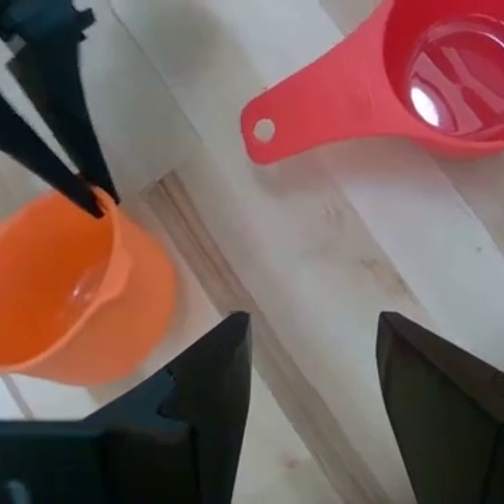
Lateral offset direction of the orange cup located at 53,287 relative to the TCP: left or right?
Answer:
left
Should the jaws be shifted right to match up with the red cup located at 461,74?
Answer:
yes
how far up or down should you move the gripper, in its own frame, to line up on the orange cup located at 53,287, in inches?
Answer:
down by 1.6 inches
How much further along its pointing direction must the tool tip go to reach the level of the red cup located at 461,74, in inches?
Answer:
5.0 inches
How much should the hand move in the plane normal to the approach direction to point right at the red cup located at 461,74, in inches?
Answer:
right by 3.0 inches, up by 2.4 inches
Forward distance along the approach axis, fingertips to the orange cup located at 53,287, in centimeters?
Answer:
11.8 centimeters
